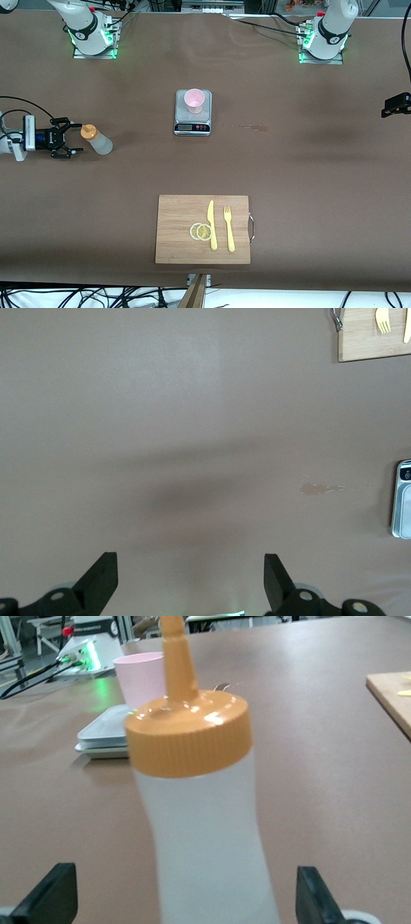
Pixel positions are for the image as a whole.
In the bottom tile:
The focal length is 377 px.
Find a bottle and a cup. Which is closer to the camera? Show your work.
Bottle: at (205, 822), depth ≈ 14.6 cm
Cup: at (139, 677), depth ≈ 50.6 cm
Comparison: 14.6 < 50.6
Answer: bottle
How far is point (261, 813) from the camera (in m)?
0.35
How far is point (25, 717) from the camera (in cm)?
76.5
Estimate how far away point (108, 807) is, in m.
0.40
